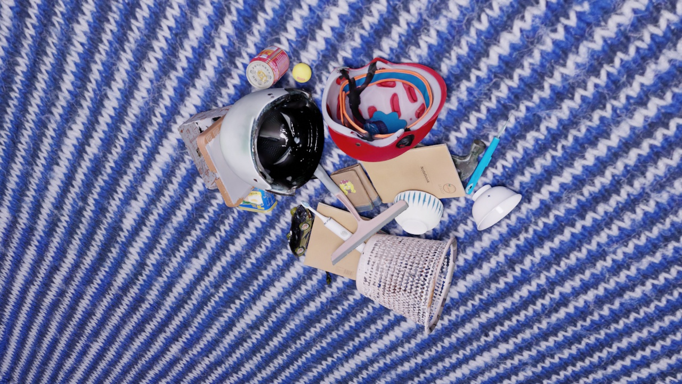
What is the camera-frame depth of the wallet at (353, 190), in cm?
117.1
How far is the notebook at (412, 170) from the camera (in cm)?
109.7
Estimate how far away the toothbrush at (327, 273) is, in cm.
132.0
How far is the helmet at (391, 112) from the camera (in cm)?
97.5
